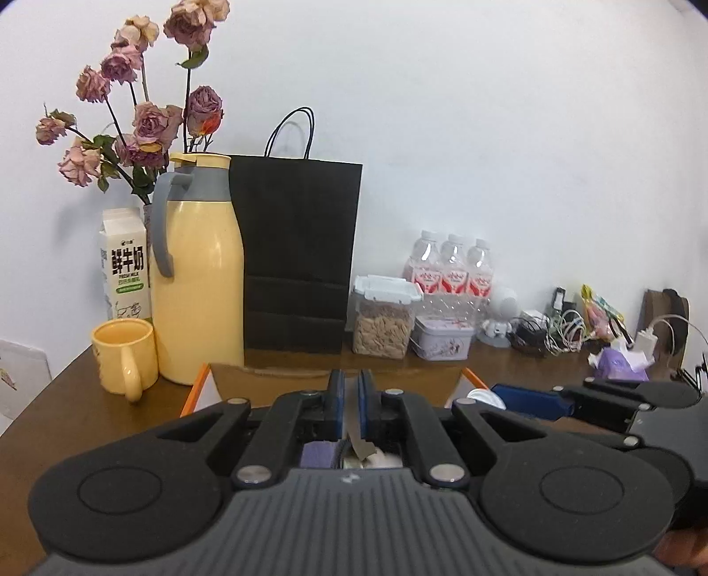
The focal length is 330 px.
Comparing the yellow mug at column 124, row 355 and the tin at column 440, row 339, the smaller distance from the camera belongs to the yellow mug.
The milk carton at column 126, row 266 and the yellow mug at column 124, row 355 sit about 181 mm from each other.
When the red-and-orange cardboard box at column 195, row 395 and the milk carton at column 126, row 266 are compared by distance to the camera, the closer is the red-and-orange cardboard box.
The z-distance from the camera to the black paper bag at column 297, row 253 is 540 mm.
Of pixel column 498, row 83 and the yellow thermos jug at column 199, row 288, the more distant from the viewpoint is pixel column 498, row 83.
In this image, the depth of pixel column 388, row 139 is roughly 606 mm.
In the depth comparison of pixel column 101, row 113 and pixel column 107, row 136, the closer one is pixel column 107, row 136.
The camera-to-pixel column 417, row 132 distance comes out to 607 mm.
